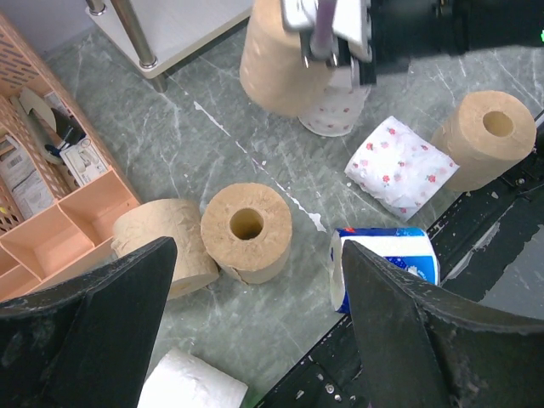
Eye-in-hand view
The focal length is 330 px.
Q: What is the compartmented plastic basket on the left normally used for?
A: It is normally used for storing and sorting small items.
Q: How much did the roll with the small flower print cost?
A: I can't tell its price from the photo.
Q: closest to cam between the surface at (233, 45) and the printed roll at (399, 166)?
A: the printed roll at (399, 166)
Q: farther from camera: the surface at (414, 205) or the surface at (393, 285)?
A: the surface at (414, 205)
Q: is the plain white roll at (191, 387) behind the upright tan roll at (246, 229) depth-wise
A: no
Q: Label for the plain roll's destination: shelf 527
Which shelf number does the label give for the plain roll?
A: The label gives shelf 527.
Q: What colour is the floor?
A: Grey
